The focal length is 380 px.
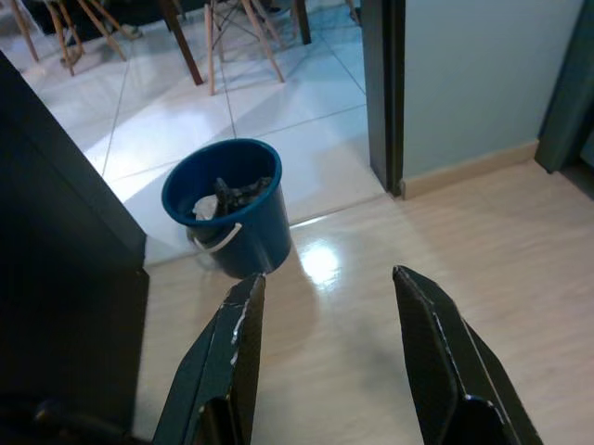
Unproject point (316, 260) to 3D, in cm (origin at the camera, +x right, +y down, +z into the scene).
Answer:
(4.1, 10.3, 99.8)

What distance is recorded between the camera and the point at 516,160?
1047mm

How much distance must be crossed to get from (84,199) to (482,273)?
3.118 ft

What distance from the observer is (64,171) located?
2.751 feet

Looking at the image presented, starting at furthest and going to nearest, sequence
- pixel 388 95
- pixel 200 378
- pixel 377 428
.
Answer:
pixel 388 95
pixel 377 428
pixel 200 378

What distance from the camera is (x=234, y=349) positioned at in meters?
0.075

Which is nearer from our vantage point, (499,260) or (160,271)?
(499,260)

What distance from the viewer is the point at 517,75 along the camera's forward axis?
84.8 cm

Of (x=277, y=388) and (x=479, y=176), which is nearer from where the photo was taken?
(x=277, y=388)

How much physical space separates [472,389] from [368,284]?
878mm

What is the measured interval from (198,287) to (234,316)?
0.979 meters

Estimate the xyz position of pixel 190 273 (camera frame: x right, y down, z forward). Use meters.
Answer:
(-0.306, 0.148, 1.053)

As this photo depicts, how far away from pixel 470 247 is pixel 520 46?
46.1cm

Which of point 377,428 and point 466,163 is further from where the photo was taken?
point 466,163

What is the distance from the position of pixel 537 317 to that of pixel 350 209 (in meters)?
0.526

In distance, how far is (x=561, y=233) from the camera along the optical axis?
907mm

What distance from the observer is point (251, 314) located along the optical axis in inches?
3.44

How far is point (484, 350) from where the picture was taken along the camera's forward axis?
7.6 centimetres

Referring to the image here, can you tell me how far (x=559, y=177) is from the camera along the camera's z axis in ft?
3.343

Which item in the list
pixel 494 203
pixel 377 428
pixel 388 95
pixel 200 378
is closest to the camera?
pixel 200 378

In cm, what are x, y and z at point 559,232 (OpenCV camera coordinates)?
(62.9, 2.7, 91.0)

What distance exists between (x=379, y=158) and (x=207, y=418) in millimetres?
1046

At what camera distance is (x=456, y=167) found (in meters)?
1.017
